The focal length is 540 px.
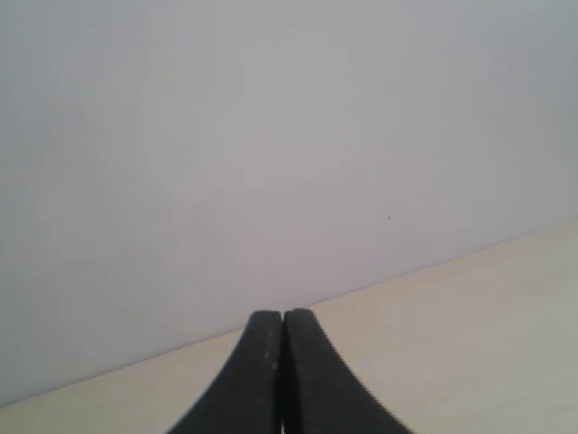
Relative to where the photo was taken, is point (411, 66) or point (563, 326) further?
point (411, 66)

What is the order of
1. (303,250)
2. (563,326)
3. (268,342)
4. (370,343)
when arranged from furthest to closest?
(303,250) > (370,343) > (563,326) > (268,342)

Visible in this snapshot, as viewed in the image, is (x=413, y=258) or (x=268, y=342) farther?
(x=413, y=258)

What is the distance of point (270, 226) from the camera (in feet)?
2.155

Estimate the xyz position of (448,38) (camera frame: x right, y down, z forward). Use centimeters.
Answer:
(17.6, -19.7, 59.6)

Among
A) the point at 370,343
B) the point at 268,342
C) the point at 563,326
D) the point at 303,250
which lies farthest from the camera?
the point at 303,250

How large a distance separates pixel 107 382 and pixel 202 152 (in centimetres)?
32.4

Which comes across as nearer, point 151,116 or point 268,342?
point 268,342

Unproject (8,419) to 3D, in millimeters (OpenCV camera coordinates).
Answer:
(-356, 256, 690)

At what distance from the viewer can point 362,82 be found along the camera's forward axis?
1.985 feet

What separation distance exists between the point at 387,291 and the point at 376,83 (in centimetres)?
25.3

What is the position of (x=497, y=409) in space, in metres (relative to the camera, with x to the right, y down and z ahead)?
(0.164, 0.151, 0.438)

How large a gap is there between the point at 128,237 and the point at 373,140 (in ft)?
1.036

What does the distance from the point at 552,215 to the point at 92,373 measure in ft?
2.033

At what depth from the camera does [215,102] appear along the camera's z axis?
60.2 cm

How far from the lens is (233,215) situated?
0.649 meters

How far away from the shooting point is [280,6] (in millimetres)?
571

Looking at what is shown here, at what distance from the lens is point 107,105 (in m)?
0.596

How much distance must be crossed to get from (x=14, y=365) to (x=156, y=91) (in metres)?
0.407

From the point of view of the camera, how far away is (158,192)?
63.4cm

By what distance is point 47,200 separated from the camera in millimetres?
630

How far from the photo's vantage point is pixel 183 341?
2.316 feet

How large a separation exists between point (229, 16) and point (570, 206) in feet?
1.531
